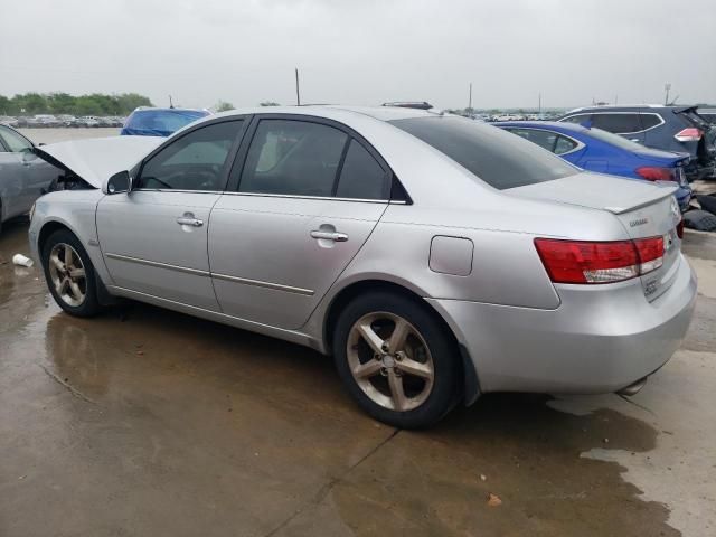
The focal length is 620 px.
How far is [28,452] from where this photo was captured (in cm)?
298

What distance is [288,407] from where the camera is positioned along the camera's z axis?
11.2ft

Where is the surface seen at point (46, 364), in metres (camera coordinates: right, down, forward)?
(-2.03, 0.62, 4.02)

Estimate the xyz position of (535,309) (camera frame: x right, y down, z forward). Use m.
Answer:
(0.73, 0.17, 2.55)

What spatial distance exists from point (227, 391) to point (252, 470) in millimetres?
874

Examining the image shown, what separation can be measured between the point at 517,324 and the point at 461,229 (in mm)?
471

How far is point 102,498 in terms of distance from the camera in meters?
2.61

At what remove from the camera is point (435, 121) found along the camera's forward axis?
11.7 feet

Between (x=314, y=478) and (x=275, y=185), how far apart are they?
1604 millimetres

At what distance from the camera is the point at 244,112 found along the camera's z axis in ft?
12.4

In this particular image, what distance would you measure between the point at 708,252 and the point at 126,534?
22.8ft

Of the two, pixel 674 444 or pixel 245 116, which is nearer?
pixel 674 444

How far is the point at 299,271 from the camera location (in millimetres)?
3238

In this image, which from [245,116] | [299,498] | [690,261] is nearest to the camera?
[299,498]

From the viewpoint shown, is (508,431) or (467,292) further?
(508,431)

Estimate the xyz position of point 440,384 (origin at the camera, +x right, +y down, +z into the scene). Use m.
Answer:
(0.38, 0.54, 2.88)

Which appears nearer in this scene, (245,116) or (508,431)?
(508,431)

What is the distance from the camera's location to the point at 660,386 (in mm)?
3602

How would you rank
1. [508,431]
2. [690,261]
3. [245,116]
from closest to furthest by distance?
[508,431] → [245,116] → [690,261]

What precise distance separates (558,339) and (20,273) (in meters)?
5.86

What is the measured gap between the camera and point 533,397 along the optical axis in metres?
3.50

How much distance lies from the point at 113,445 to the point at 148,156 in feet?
6.50

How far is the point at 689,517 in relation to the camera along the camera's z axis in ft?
8.05
